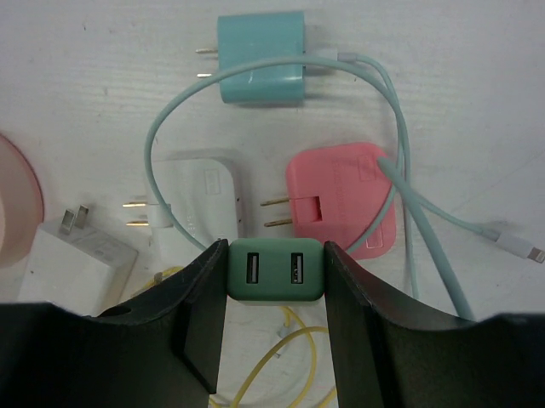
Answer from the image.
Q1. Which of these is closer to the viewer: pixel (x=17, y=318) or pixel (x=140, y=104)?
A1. pixel (x=17, y=318)

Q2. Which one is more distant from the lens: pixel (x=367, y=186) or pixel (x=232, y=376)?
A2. pixel (x=232, y=376)

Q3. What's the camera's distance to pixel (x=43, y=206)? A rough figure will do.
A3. 0.23 meters

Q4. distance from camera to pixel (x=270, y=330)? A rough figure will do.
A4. 0.22 meters

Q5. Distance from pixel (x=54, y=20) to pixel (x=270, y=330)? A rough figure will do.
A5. 0.23 meters

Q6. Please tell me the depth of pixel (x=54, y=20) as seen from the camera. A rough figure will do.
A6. 0.20 meters

